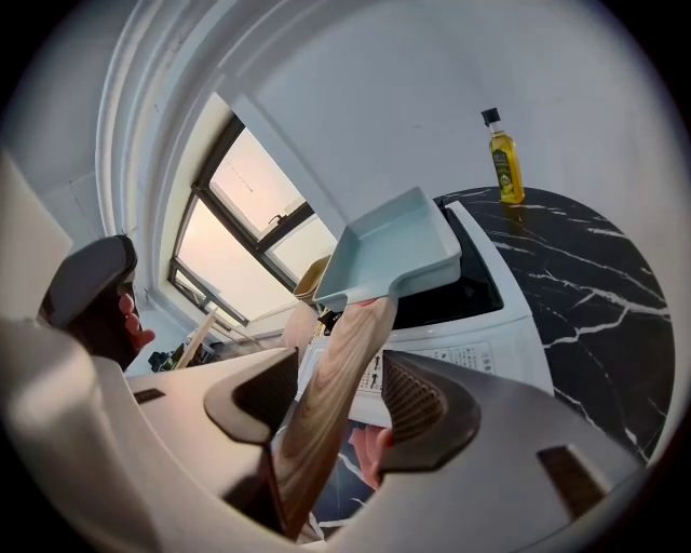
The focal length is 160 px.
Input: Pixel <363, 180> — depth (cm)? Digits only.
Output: 75.7
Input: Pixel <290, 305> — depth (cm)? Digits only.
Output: 209.1
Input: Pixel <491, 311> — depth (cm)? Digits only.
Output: 11.2
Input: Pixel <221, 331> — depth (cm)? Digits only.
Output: 243.9
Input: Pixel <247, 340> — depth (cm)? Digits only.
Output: 237.4
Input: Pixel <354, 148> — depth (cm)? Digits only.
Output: 66.4
